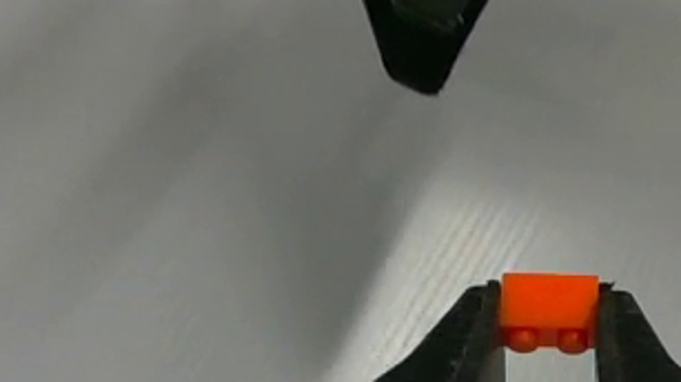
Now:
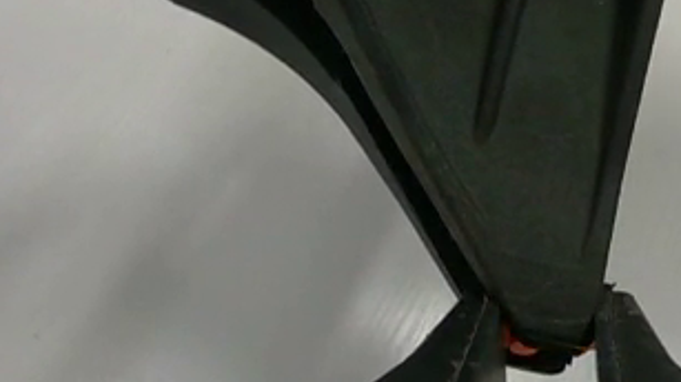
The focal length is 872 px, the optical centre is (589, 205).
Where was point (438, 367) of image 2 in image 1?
on the gripper
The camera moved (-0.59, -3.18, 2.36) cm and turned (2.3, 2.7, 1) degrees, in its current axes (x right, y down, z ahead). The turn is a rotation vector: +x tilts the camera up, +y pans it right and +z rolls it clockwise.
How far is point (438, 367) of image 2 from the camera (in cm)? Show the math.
Same point in image 1: it moves with the camera, so can't triangulate
Depth ~ 10.8 cm
